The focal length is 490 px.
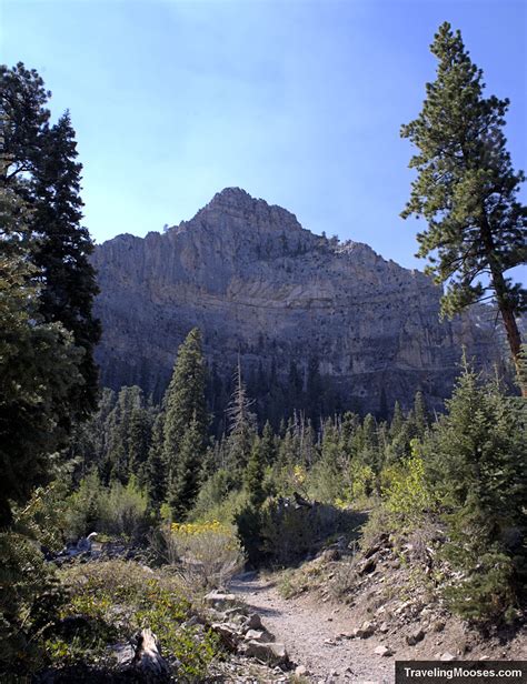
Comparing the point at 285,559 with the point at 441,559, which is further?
the point at 285,559

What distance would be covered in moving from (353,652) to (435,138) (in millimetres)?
10048

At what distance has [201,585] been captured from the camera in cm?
972

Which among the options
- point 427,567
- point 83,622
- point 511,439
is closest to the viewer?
point 83,622

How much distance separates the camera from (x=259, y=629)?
286 inches

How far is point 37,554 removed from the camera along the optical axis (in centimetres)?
471

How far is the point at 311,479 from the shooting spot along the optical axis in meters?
24.7

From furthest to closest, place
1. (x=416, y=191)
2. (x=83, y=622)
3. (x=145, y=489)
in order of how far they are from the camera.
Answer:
(x=145, y=489)
(x=416, y=191)
(x=83, y=622)

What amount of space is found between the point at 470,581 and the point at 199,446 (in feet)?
78.6

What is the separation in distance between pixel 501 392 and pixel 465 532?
2699mm

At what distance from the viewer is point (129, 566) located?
24.8 ft

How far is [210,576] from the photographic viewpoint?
10195 mm

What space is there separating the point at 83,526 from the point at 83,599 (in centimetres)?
968

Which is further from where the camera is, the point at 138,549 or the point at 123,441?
the point at 123,441

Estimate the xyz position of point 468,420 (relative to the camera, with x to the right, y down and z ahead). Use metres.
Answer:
(2.76, 1.06, 6.60)

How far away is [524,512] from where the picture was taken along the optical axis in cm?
624

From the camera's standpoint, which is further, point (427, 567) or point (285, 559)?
point (285, 559)

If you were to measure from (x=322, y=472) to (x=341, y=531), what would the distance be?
9356 millimetres

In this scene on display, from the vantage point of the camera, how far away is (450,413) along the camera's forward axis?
714 centimetres

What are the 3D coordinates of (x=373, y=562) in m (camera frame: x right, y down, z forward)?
(2.22, 4.48, 9.94)

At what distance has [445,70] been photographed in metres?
11.3

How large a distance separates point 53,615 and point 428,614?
5.05 meters

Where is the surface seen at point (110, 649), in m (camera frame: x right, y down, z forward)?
(-1.58, 3.18, 5.07)
